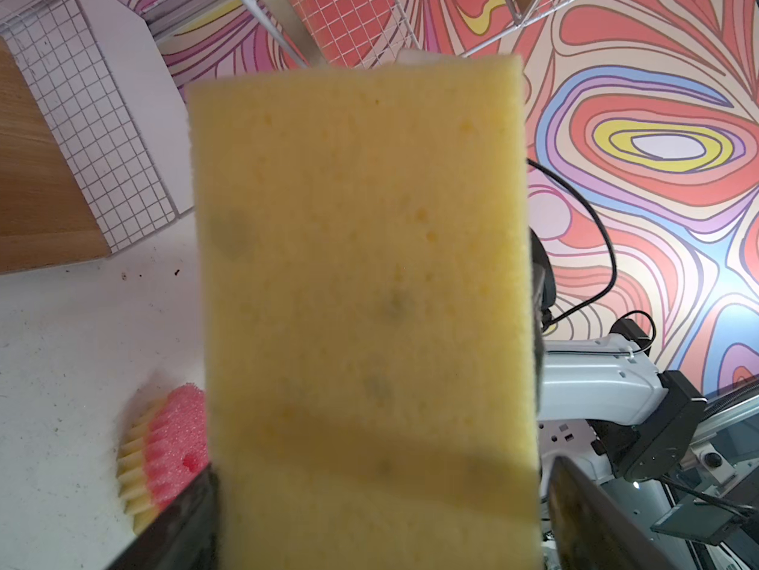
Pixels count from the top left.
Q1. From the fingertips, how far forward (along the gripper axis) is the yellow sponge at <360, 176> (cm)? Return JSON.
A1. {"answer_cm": 1.2}

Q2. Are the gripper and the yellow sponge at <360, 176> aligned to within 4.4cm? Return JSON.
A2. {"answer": false}

